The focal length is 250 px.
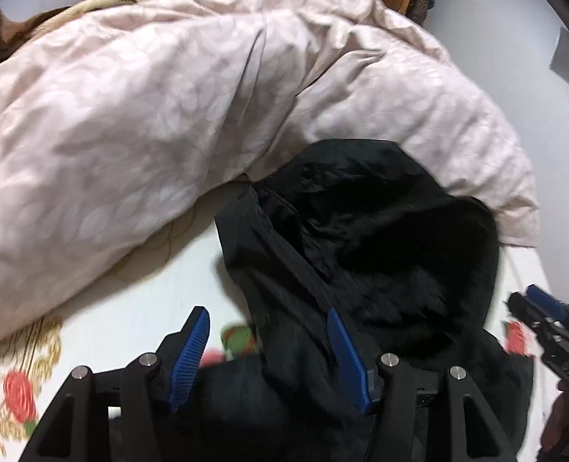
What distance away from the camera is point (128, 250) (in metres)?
0.217

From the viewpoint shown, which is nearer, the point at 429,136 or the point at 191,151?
the point at 191,151

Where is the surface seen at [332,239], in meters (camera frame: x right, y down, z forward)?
(0.048, 0.008, 0.248)

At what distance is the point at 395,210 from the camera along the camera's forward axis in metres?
0.219

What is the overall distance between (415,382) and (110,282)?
27.2 cm

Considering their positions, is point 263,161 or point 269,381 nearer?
point 269,381

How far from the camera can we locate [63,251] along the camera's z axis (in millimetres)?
133

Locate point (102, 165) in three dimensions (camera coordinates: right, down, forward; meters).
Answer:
(-0.126, -0.048, 0.135)

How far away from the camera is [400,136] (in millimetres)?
246

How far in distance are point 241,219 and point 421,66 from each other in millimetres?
307

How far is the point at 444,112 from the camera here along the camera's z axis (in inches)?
9.31

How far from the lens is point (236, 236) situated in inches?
7.26

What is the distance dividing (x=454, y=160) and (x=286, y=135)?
240 millimetres

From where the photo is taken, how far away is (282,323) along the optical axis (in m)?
0.176

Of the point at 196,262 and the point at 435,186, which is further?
the point at 196,262

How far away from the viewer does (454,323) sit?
0.599 feet

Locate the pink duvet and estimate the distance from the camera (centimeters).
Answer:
(158,122), 15.3 centimeters

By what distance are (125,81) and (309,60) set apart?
17.7 centimetres
